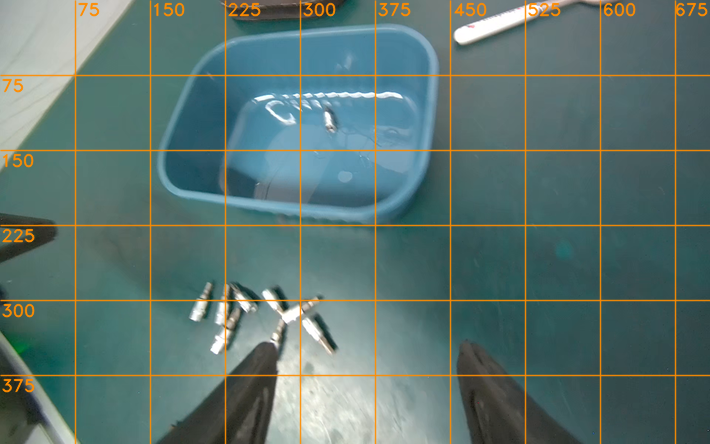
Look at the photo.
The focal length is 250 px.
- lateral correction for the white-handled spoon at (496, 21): right
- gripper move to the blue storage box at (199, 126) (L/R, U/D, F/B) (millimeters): left: 178 / up: 51 / forward: 216
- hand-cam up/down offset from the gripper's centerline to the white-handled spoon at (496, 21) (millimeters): up: 147
